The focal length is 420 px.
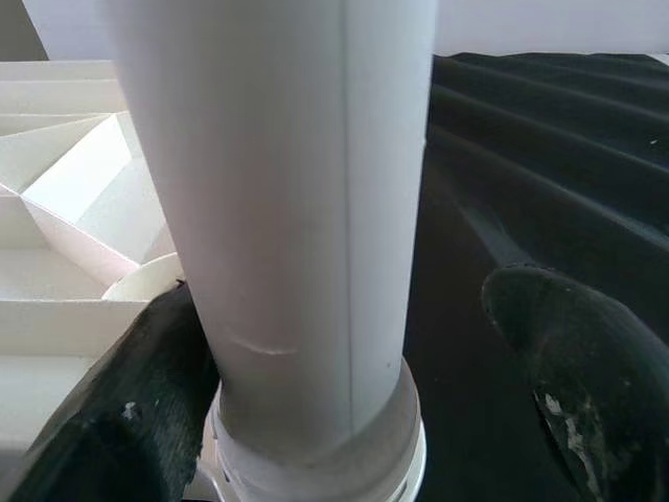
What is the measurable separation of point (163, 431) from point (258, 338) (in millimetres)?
20

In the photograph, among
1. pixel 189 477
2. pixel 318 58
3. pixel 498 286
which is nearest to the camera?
pixel 318 58

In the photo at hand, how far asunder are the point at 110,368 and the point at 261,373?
2.2 cm

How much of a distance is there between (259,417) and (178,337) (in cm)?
2.0

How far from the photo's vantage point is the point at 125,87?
0.180ft

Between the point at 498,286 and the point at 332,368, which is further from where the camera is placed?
the point at 498,286

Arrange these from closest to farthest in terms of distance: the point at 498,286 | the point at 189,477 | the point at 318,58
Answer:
the point at 318,58 < the point at 189,477 < the point at 498,286

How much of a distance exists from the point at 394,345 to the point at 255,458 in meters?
0.033

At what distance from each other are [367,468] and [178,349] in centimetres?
4.0

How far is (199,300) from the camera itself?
0.065 m

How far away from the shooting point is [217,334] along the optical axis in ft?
0.219

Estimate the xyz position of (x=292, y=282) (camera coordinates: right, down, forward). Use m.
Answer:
(-0.006, 0.005, 0.055)

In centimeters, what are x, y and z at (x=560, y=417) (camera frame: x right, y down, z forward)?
(3.8, 2.9, 7.1)

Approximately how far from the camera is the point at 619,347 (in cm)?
6.4

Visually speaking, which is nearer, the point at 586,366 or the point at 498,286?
the point at 586,366

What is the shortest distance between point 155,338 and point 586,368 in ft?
0.223

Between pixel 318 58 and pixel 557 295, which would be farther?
pixel 557 295

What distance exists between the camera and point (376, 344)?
6.5 centimetres

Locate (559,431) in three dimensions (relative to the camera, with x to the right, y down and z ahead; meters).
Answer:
(0.038, 0.032, 0.072)

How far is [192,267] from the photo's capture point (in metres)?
0.062

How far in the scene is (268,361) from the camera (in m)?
0.064

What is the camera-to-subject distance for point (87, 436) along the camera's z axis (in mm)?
54

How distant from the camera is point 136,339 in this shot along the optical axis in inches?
2.64
